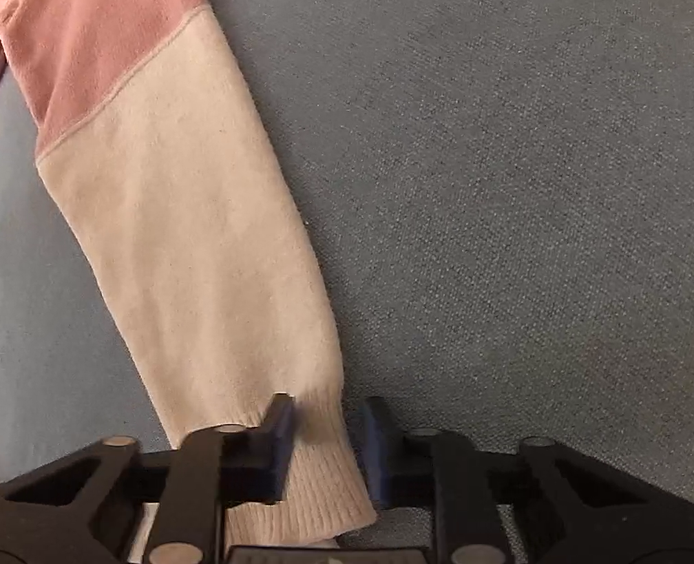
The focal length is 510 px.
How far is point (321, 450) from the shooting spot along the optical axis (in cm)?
15.9

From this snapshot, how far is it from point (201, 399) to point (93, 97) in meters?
0.158

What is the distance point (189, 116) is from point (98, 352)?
11.8 centimetres

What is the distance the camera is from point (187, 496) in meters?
0.073

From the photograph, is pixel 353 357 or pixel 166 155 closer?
pixel 353 357

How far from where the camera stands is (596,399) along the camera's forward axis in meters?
0.137

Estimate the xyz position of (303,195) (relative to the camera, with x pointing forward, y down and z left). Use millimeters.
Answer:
(181, -31, 15)

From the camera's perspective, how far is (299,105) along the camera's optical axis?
0.606ft

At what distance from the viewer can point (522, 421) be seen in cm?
14.5

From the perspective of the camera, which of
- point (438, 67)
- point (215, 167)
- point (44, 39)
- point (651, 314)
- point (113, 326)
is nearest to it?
point (651, 314)

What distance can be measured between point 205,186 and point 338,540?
0.447ft

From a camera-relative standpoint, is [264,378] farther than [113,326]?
No

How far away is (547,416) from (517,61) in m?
0.113

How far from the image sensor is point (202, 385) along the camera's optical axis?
0.187 metres

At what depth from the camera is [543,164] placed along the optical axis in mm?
148

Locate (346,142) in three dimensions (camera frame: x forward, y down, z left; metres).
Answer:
(0.175, -0.049, 0.000)

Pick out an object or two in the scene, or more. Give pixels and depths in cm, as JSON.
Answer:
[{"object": "sleeve", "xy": [195, 202], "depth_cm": 19.2}]

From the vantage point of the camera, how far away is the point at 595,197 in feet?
0.462
